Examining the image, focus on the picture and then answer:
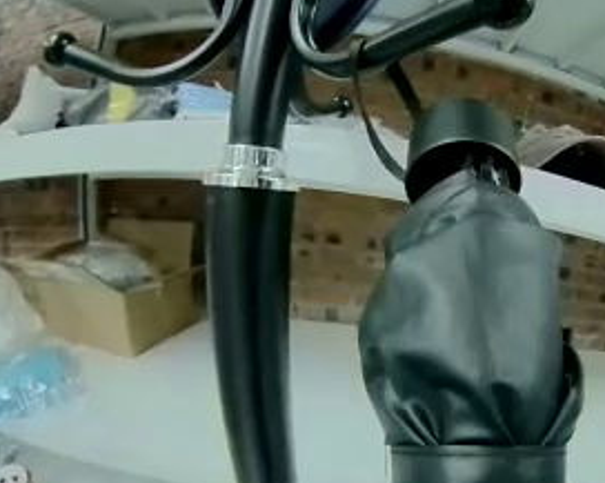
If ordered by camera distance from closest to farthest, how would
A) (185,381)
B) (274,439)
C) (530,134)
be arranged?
(274,439) → (530,134) → (185,381)

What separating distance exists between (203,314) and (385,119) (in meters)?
0.74

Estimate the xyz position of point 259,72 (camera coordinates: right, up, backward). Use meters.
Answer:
(-0.027, 0.090, -0.193)

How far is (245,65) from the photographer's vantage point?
0.644 feet

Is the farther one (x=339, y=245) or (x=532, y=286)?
(x=339, y=245)

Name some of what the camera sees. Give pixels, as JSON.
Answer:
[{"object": "umbrella", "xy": [465, 372]}]

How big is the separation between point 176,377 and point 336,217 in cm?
58.7

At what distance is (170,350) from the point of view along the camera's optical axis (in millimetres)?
795

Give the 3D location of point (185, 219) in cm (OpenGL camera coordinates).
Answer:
(-35.4, 7.3, -112.2)

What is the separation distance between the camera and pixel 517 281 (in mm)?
58

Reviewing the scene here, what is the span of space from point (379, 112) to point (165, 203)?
0.68 metres

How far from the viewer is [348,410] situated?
55.4cm

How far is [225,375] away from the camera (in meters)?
0.22

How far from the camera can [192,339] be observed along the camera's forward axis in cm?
85.9

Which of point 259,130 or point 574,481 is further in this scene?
point 574,481

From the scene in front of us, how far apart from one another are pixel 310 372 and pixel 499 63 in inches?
36.80

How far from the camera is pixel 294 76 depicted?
201 mm

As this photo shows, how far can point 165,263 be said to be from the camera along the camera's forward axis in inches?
37.49
